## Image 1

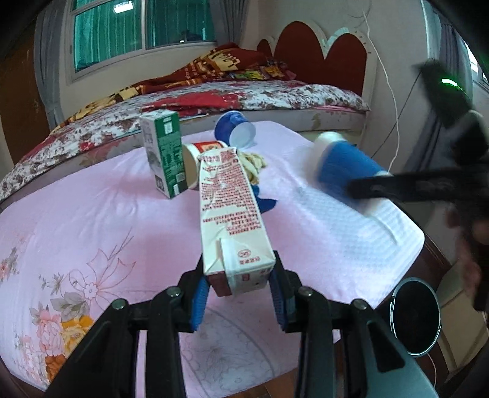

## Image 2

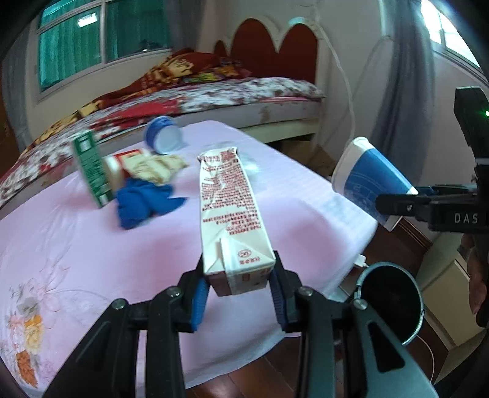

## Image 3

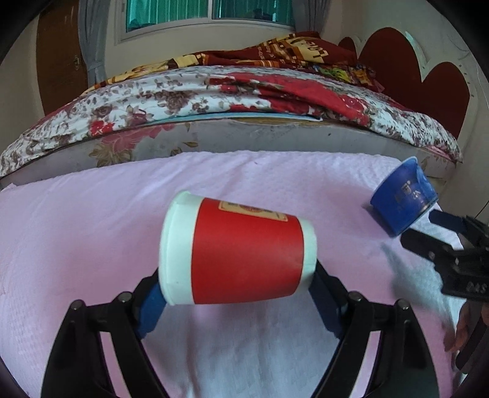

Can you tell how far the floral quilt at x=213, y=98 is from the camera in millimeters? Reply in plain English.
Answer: Measured from the camera, the floral quilt at x=213, y=98 is 258 mm away.
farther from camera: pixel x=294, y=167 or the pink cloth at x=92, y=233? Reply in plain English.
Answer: Depth comparison of pixel x=294, y=167 and the pink cloth at x=92, y=233: the farther is pixel x=294, y=167.
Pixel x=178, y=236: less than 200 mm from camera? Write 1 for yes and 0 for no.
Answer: 1
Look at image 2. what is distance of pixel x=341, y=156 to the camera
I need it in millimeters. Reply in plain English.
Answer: The depth at pixel x=341, y=156 is 960 mm.
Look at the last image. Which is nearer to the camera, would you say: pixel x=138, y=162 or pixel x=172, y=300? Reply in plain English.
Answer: Looking at pixel x=138, y=162 and pixel x=172, y=300, the camera sits closer to pixel x=172, y=300.
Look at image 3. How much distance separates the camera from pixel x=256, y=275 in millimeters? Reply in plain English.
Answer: From the lens, pixel x=256, y=275 is about 88 mm away.
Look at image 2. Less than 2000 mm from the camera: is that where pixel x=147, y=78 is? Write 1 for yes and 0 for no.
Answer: 1
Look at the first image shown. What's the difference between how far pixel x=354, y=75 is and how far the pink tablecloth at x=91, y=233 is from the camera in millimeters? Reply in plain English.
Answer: Pixel x=354, y=75 is more remote from the camera than the pink tablecloth at x=91, y=233 by 498 mm.
